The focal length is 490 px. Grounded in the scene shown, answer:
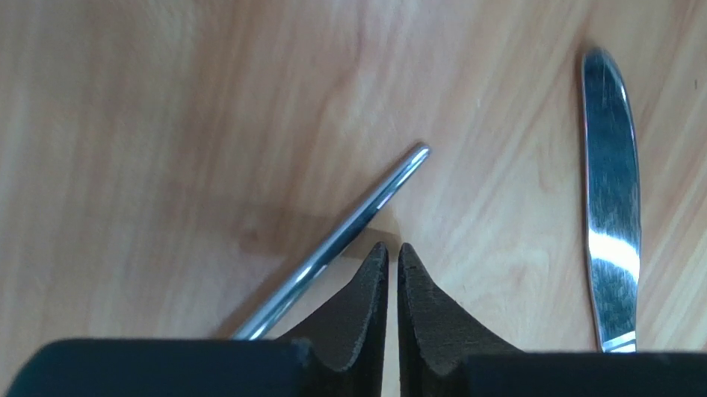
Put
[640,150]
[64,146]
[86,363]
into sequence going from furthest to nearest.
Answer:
[640,150] → [64,146] → [86,363]

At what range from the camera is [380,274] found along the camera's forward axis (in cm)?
11.6

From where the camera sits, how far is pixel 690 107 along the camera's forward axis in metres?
0.15

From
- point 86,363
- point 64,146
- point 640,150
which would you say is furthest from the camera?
point 640,150

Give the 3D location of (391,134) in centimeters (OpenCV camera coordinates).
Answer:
(1.1, -1.8, 14.0)

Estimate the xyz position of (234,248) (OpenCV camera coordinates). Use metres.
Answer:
(-0.034, 0.015, 0.146)

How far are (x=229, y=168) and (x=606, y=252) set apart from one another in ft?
0.42

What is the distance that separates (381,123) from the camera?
0.14m

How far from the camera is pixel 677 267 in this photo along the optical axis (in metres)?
0.17

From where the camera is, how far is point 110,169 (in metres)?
0.13

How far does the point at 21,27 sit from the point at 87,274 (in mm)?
66

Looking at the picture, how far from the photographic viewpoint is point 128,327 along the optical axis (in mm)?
150

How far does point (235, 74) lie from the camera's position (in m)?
0.13

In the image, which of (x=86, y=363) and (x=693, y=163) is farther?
(x=693, y=163)

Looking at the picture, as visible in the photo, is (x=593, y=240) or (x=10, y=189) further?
(x=593, y=240)

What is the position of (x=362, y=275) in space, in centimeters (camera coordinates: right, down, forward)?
(0.2, 1.8, 11.5)

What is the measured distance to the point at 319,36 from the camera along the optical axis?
0.417 feet

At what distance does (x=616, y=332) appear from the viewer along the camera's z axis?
6.96 inches

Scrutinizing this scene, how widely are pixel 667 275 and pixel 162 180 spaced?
17.9 centimetres

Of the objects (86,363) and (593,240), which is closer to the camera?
(86,363)

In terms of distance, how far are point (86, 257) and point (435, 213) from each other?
10.1 centimetres

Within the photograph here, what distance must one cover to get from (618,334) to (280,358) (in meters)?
0.18

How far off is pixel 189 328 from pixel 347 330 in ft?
0.29
